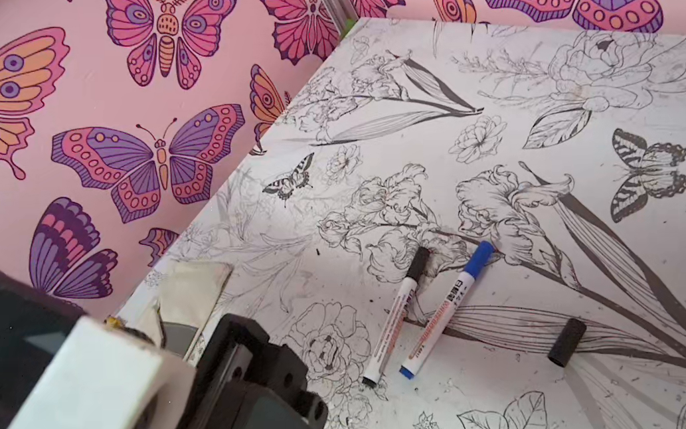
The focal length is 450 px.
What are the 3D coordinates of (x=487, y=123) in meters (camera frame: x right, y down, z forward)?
(0.161, -0.095, 0.516)

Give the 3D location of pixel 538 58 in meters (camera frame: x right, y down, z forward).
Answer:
(0.223, -0.167, 0.531)

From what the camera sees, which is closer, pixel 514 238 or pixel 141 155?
pixel 514 238

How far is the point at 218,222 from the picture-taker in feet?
2.188

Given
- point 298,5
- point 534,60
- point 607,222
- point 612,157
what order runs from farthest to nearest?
point 298,5 → point 534,60 → point 612,157 → point 607,222

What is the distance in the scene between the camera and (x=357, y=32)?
0.769m

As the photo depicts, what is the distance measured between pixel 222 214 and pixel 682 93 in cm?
56.0

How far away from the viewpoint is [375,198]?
0.536m

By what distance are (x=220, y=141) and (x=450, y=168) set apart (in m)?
0.437

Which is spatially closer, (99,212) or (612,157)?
(612,157)

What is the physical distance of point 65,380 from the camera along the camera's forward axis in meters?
0.083

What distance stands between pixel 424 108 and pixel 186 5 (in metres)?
0.391

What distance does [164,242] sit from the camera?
0.769 meters

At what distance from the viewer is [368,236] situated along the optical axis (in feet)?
1.659

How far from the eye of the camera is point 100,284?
2.363ft

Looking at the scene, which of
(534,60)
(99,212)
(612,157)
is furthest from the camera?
(99,212)

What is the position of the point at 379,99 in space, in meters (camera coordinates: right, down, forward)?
(0.050, -0.149, 0.639)

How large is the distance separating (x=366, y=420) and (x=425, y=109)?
0.361 metres

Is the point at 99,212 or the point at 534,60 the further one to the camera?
the point at 99,212

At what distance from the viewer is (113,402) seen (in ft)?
0.270

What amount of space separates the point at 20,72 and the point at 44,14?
7.7cm

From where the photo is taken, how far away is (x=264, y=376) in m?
0.173

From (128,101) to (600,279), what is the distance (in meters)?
0.642
